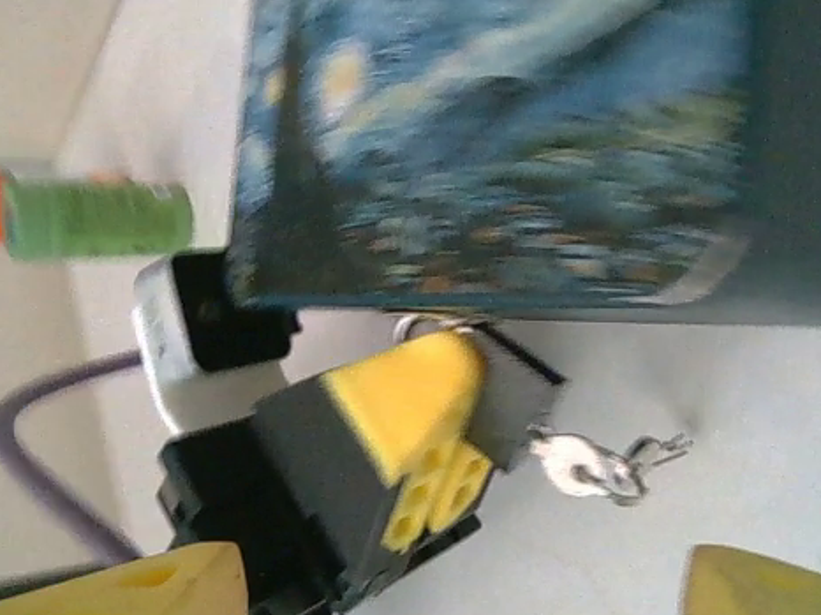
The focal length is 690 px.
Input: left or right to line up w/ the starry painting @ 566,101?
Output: right
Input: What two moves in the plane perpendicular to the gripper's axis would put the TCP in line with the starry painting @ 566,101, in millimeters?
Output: right by 19 millimeters, up by 52 millimeters
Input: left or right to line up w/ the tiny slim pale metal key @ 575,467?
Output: right
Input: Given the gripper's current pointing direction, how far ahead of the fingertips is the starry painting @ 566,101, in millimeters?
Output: about 67 millimeters
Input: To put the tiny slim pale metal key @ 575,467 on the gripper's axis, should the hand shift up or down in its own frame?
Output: down
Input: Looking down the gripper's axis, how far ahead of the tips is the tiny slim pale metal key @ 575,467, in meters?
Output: about 0.075 meters
